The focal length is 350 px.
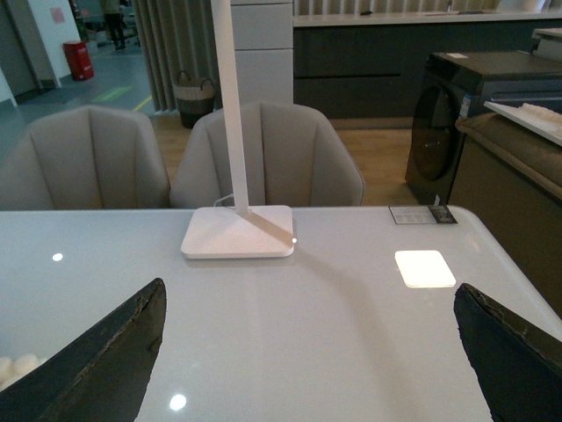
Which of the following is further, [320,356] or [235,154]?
[235,154]

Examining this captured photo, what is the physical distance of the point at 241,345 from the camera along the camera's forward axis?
52.8 cm

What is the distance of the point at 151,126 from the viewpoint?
0.98m

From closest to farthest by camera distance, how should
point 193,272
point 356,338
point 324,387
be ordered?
point 324,387
point 356,338
point 193,272

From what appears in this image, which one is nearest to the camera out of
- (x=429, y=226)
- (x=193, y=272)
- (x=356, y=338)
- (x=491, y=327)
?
(x=491, y=327)

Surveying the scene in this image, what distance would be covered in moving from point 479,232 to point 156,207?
80.6 centimetres

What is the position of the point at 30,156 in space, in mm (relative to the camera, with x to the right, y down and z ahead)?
(-688, -162, 949)

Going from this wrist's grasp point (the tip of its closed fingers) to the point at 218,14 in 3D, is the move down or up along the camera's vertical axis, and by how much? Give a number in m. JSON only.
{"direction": "up", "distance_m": 0.354}

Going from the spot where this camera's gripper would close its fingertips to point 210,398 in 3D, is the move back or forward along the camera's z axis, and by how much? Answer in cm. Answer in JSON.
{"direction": "forward", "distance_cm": 35.9}

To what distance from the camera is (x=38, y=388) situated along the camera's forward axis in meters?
0.06

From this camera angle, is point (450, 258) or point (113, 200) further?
point (113, 200)

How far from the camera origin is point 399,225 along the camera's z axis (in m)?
0.79

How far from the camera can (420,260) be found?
0.69m

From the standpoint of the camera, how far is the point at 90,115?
0.98m

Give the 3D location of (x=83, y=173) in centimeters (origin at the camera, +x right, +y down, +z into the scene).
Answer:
(-56.8, -12.0, 100.0)

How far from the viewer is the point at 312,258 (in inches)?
27.61

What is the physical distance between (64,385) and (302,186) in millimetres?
980

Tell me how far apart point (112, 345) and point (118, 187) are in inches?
40.74

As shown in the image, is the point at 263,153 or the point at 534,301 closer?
the point at 534,301

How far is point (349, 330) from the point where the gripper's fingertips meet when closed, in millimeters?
486

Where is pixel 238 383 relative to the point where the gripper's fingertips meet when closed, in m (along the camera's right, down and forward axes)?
(-0.067, 0.208, 0.377)

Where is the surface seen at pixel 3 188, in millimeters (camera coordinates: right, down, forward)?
(-730, -70, 911)

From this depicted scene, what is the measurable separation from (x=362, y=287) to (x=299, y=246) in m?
0.17

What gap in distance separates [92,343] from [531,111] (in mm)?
1864

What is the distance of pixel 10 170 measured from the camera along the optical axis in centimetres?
92.3

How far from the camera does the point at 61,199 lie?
1005 millimetres

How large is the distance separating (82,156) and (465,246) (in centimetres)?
101.4
